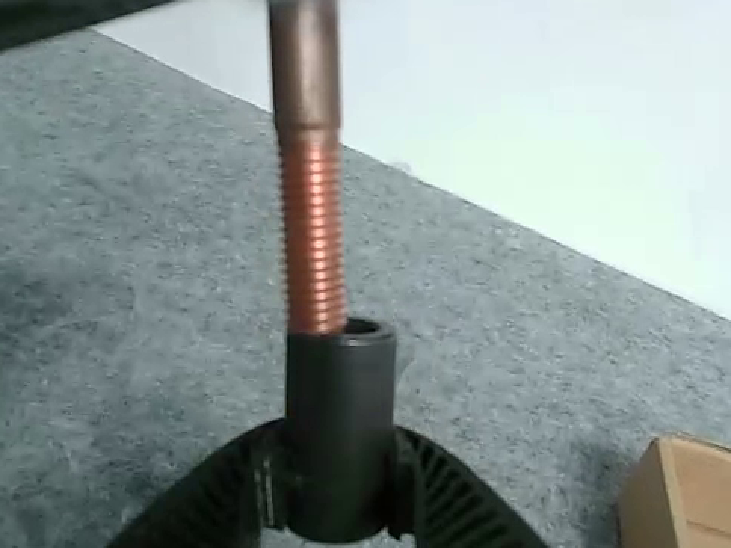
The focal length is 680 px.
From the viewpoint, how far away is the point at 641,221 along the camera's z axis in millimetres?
432

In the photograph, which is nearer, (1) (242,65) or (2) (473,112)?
(2) (473,112)

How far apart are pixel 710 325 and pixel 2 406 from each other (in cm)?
38.4

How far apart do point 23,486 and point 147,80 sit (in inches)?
13.98

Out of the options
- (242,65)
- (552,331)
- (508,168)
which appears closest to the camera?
(552,331)

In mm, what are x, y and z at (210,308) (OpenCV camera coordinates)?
(-71, 16, 315)

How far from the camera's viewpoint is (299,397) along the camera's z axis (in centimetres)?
11.5

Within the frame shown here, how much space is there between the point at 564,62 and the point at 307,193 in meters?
0.351

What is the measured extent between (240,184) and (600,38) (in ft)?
0.742

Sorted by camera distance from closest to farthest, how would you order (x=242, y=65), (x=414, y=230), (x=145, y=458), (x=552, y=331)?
(x=145, y=458)
(x=552, y=331)
(x=414, y=230)
(x=242, y=65)

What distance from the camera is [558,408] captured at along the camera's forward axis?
317 mm

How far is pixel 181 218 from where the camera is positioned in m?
0.371

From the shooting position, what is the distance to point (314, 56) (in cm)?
10.3

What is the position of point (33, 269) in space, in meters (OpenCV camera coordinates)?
(-0.148, -0.002, 0.308)

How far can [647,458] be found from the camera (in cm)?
25.8

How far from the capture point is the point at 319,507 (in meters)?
0.115

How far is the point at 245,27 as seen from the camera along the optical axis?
497mm

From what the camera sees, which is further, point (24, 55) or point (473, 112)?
point (24, 55)

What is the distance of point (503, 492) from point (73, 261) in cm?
21.8

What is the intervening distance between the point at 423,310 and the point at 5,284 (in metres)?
0.195

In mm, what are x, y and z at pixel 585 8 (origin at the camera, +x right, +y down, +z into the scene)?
(125, -151, 397)

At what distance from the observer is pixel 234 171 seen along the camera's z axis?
42.9cm

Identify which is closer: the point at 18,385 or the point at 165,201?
the point at 18,385
